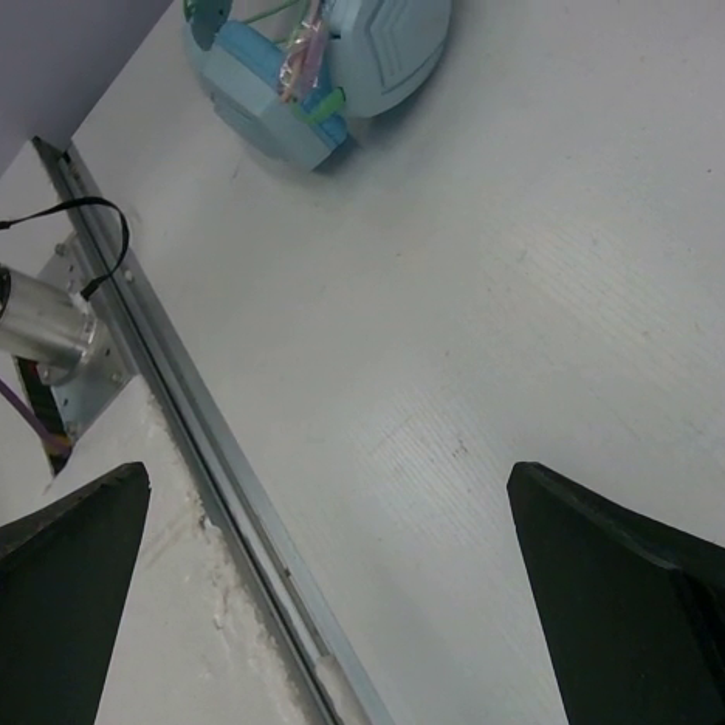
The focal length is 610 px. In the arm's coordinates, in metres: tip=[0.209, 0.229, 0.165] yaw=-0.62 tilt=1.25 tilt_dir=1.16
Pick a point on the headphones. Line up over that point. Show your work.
Headphones: pixel (353, 58)
Spot straight below the gripper: (534, 530)
Error right in the picture ≈ -0.050 m
Error up in the picture ≈ 0.261 m
Picture right, in the arm's axes = (cos(yaw), sin(yaw)) = (cos(-0.62), sin(-0.62)) = (0.814, -0.581)
Picture up, in the arm's axes = (-sin(yaw), cos(yaw)) = (0.581, 0.814)
Move = error right × picture right + error up × picture up = -0.050 × (0.814, -0.581) + 0.261 × (0.581, 0.814) = (0.111, 0.242) m
Target = tip + move = (0.209, 0.229) + (0.111, 0.242) = (0.320, 0.471) m
Distance to move = √(0.111² + 0.242²) = 0.266 m
Lined up before the move (within 0.02 m)? 0.266 ≥ 0.02, so no
